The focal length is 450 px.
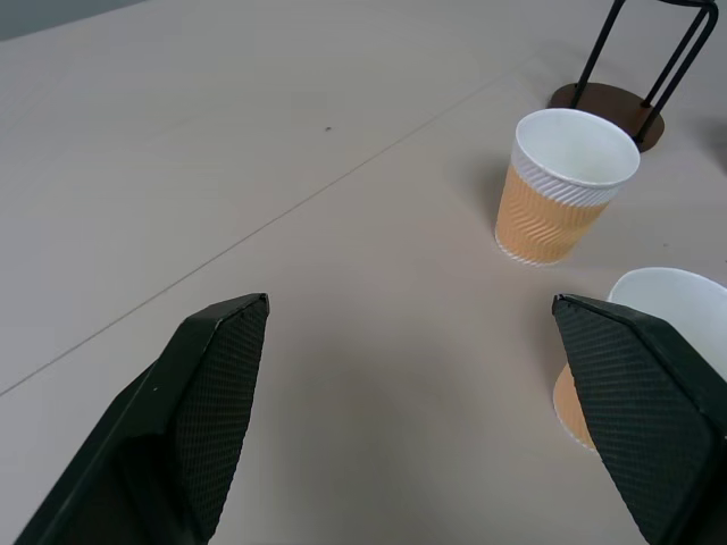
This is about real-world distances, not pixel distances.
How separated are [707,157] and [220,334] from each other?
466 mm

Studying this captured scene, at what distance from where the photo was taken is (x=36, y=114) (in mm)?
406

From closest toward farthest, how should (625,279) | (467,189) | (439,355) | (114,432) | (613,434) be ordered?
(114,432) < (613,434) < (625,279) < (439,355) < (467,189)

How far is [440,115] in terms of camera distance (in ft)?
1.35

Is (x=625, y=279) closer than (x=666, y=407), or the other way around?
(x=666, y=407)

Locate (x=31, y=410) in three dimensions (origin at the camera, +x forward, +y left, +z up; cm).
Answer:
(23.5, 17.7, -7.2)

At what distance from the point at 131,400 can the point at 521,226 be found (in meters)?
0.26

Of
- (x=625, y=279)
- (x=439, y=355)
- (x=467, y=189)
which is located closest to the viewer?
(x=625, y=279)

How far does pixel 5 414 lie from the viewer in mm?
235

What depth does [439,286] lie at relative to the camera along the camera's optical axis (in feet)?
0.96

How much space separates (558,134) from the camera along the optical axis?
0.28m

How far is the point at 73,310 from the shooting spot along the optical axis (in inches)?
10.78

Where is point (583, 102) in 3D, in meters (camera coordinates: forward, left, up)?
(0.428, -0.211, 0.167)

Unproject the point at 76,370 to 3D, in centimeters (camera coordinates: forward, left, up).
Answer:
(24.8, 16.1, -5.3)

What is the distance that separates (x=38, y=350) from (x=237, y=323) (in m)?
0.24

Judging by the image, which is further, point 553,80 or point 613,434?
point 553,80

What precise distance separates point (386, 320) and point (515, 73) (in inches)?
13.40

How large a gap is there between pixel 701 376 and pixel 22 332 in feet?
1.07

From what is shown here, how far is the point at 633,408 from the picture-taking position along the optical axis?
0.07 meters

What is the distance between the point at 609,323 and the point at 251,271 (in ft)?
0.79

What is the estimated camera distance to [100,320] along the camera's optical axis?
0.27 m

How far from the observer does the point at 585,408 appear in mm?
91

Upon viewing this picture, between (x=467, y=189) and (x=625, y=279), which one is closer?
(x=625, y=279)
